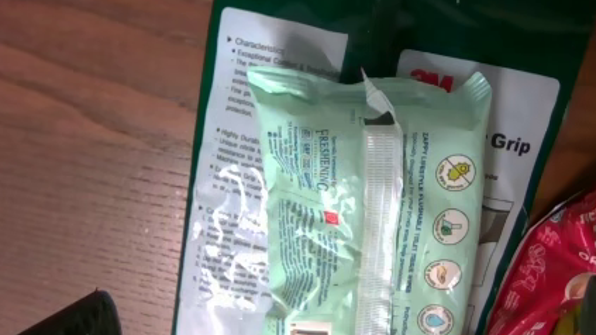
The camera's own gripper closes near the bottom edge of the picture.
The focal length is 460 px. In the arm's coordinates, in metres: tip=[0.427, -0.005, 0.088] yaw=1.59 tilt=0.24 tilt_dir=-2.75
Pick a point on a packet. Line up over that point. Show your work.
Packet: at (564, 248)
Spot straight below the gripper: (356, 225)
Error right in the picture ≈ 0.077 m
Error up in the picture ≈ -0.015 m
Picture right, in the arm's axes = (cos(yaw), sin(yaw)) = (cos(1.59), sin(1.59)) = (-0.019, 1.000)
Picture up, in the arm's axes = (-sin(yaw), cos(yaw)) = (-1.000, -0.019)
Move = error right · picture right + error up · picture up = 0.077 · (-0.019, 1.000) + (-0.015) · (-1.000, -0.019) = (0.014, 0.077) m
Goal = tip + move = (0.427, -0.005) + (0.014, 0.077) = (0.441, 0.072) m
Distance to move = √(0.014² + 0.077²) = 0.078 m
Lined up already (within 0.02 m)? 0.078 ≥ 0.02, so no
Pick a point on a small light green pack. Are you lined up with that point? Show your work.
Small light green pack: at (374, 144)
Spot straight below the gripper: (356, 225)
Error right in the picture ≈ 0.006 m
Error up in the picture ≈ 0.027 m
Picture right, in the arm's axes = (cos(yaw), sin(yaw)) = (cos(1.59), sin(1.59)) = (-0.019, 1.000)
Picture up, in the arm's axes = (-sin(yaw), cos(yaw)) = (-1.000, -0.019)
Move = error right · picture right + error up · picture up = 0.006 · (-0.019, 1.000) + 0.027 · (-1.000, -0.019) = (-0.027, 0.005) m
Goal = tip + move = (0.427, -0.005) + (-0.027, 0.005) = (0.400, 0.000) m
Distance to move = √((-0.027)² + 0.005²) = 0.027 m
Lined up (within 0.02 m)? 0.027 ≥ 0.02, so no
